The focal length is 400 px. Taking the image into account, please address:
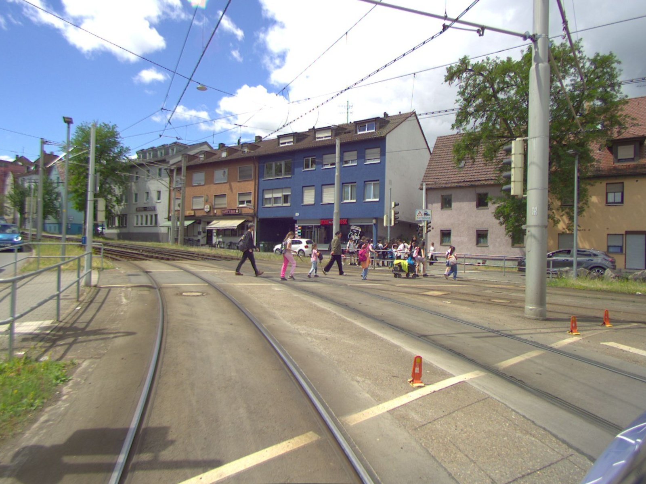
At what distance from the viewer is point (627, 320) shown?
7.81 metres

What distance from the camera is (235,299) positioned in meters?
8.50

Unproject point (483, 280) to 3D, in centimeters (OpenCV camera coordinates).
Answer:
(613, 140, 1566)

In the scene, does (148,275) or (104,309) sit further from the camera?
(148,275)

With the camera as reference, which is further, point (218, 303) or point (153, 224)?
point (153, 224)

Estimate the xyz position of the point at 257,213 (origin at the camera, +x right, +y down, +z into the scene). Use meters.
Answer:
(-6.83, -2.89, 41.33)

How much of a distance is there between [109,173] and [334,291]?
5146cm

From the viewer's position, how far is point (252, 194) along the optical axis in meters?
41.9

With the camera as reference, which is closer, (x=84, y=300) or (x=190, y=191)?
(x=84, y=300)

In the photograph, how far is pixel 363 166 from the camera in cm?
3445

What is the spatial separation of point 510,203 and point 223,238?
3000cm

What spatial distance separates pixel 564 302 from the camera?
33.5 feet

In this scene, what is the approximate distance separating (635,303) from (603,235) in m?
17.6

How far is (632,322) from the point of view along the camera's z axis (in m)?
7.55

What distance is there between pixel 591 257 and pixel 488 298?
12.5 m

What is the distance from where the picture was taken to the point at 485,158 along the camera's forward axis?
27.2 meters

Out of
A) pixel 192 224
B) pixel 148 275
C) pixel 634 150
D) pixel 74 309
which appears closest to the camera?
pixel 74 309

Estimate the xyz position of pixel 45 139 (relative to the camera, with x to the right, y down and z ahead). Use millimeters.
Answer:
(-18758, -6660, 26344)

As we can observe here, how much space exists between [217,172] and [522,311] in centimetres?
4128

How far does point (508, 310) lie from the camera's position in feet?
27.6

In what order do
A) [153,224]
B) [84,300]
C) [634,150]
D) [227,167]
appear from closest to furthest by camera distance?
[84,300] < [634,150] < [227,167] < [153,224]

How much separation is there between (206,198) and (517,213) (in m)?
32.8

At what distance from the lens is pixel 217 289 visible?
9.79 meters
